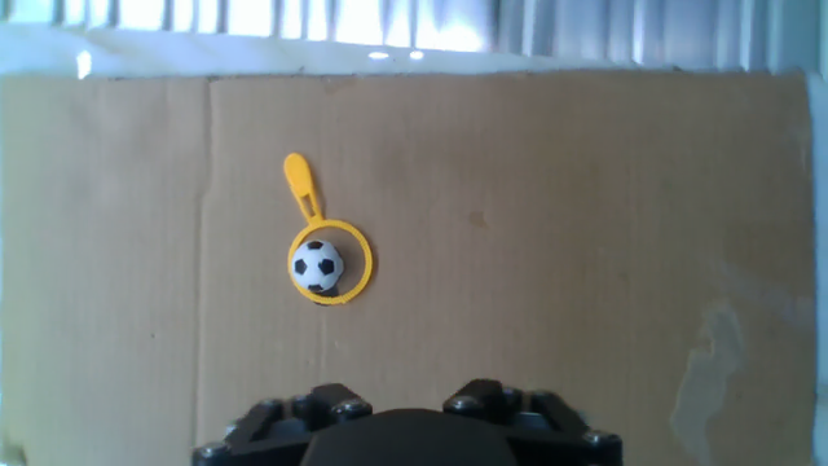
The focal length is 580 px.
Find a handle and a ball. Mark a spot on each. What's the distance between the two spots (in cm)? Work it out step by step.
Handle: pixel (298, 168), depth: about 41.5 cm
Ball: pixel (317, 260), depth: about 38.4 cm
Gap across the image: about 6.6 cm
Depth gap = 41.5 - 38.4 = 3.1 cm
Straight-line distance = sqrt(gap across the image^2 + depth gap^2) = sqrt(6.6^2 + 3.1^2) = 7.3 cm
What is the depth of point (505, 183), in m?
0.418
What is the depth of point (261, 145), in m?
0.418
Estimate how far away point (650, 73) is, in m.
0.421
